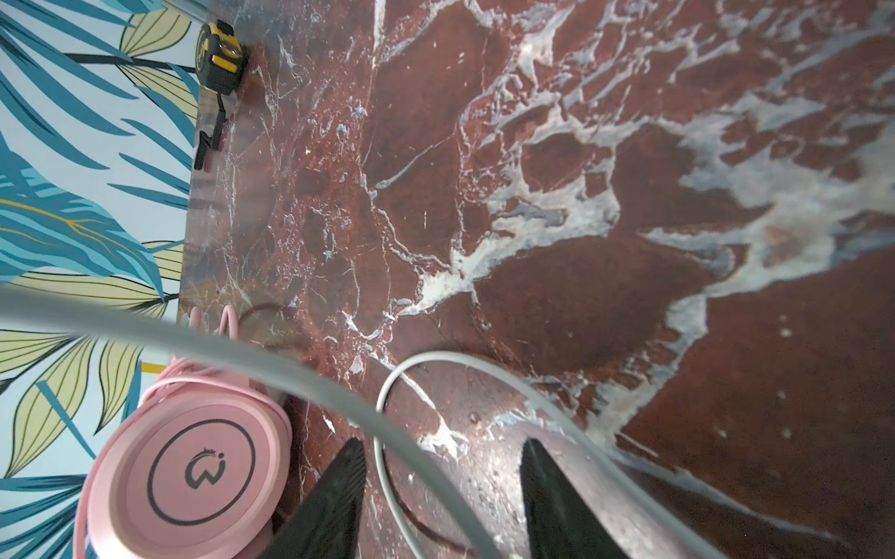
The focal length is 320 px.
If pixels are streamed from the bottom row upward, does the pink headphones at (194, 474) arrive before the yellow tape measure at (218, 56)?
yes

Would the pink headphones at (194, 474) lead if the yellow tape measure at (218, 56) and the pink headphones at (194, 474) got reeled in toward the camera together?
yes

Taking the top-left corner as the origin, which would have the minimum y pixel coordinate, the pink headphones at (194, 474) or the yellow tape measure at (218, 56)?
the yellow tape measure

